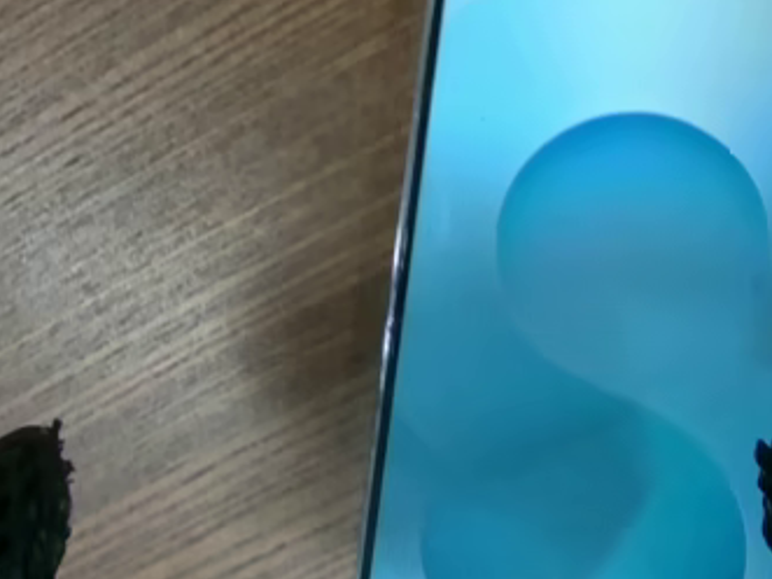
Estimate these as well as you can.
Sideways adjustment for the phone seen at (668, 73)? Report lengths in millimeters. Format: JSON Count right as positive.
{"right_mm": 35}
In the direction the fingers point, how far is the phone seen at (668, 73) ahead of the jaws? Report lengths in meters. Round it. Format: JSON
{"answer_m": 0.04}
